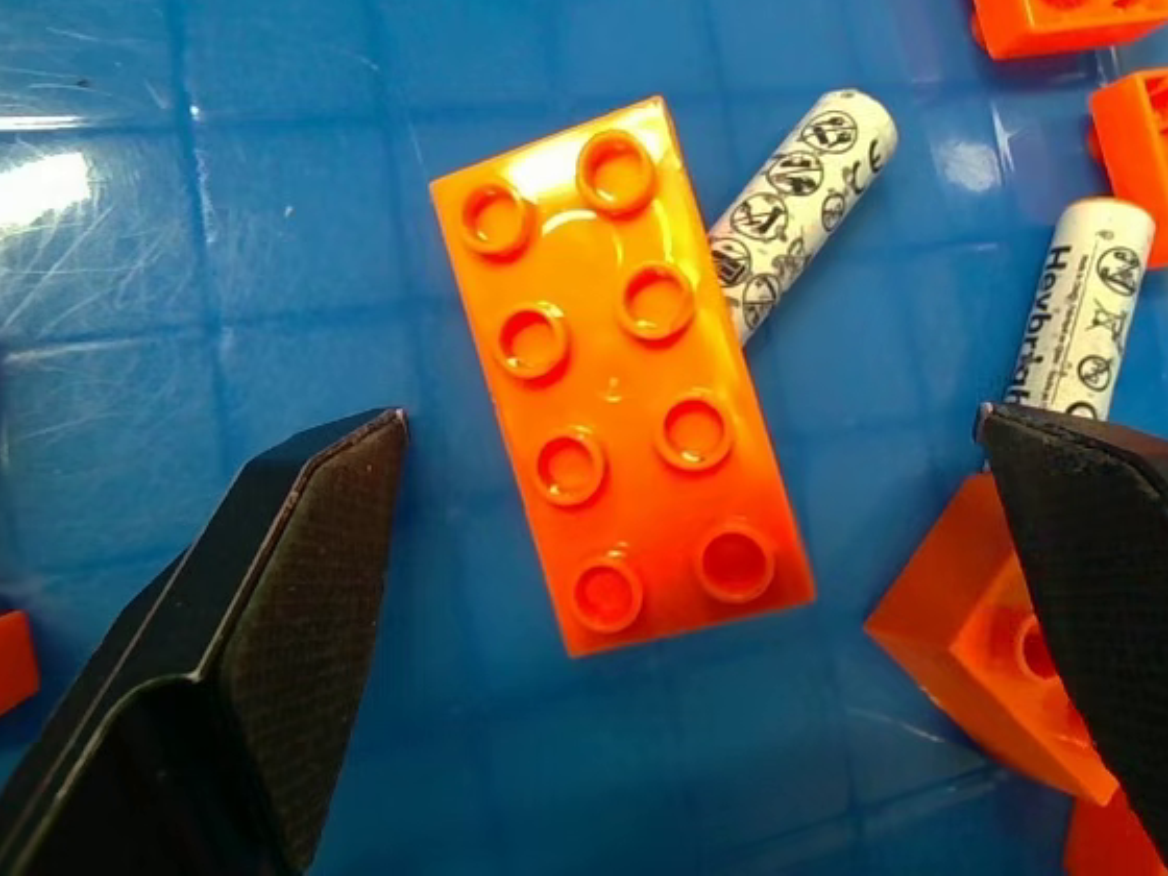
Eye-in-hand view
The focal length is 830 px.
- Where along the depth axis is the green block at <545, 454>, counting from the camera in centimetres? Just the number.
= green block not found
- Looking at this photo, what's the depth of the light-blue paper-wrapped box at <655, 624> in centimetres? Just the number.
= not visible
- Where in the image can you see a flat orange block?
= <622, 378>
